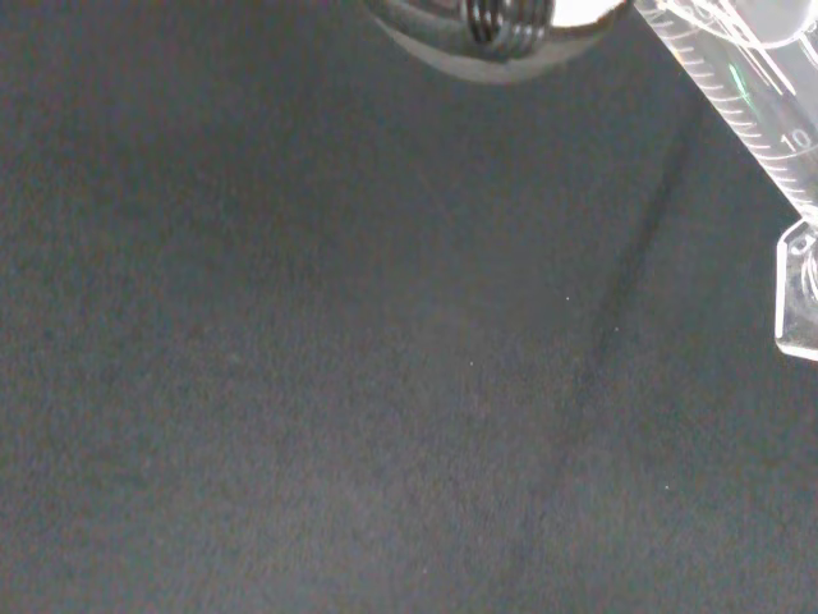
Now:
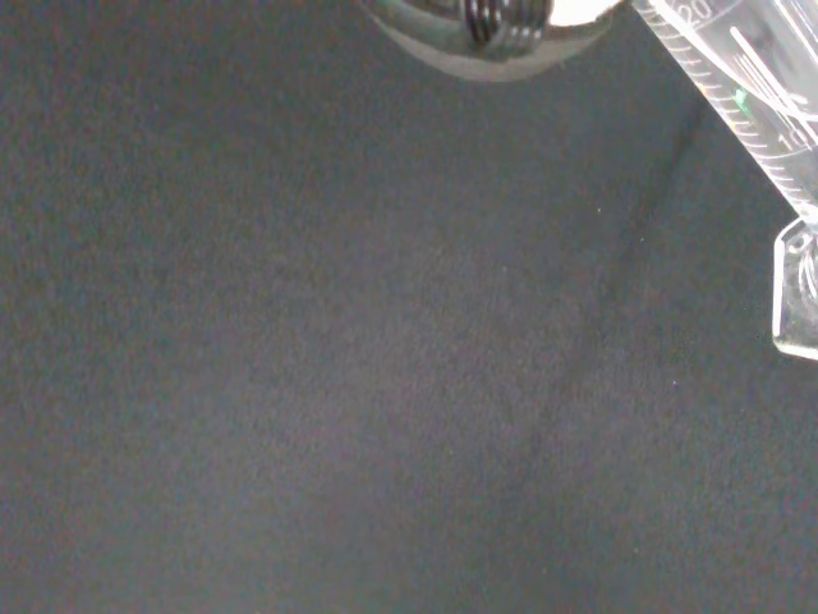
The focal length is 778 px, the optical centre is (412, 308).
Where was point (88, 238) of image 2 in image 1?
[35, 341]
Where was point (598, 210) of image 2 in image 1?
[567, 299]
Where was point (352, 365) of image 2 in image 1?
[311, 473]
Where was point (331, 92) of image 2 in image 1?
[284, 186]
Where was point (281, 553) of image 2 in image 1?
out of view
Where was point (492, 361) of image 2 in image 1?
[464, 465]
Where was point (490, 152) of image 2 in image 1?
[449, 242]
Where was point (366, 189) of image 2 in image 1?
[322, 283]
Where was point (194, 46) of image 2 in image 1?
[146, 145]
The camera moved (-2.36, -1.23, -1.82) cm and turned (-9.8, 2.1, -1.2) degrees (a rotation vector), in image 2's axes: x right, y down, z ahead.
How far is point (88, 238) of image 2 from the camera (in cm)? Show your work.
Match in image 1: (35, 341)
Lens distortion: small
Without the rotation = (35, 341) rotated by (9.8, -2.1, 1.2) degrees = (-3, 198)
Shift in x = -3 − 88 = -91 px
Pixels from centre = -3 − 412 = -415 px
Depth = (focal length × move right − pixels from centre × move ahead) ÷ shift = (778 × (-2.36) − (-415) × (-1.82)) ÷ (-91) = (-1836.08 − 755.3) ÷ (-91) = -2591.38 ÷ (-91) = 28.5 cm
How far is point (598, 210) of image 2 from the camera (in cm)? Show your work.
Match in image 1: (567, 299)
Lens distortion: small
Without the rotation = (567, 299) rotated by (9.8, -2.1, 1.2) degrees = (541, 168)
Shift in x = 541 − 598 = -57 px
Pixels from centre = 541 − 412 = 129 px
Depth = (focal length × move right − pixels from centre × move ahead) ÷ shift = (778 × (-2.36) − 129 × (-1.82)) ÷ (-57) = (-1836.08 − (-234.78)) ÷ (-57) = -1601.3 ÷ (-57) = 28.1 cm
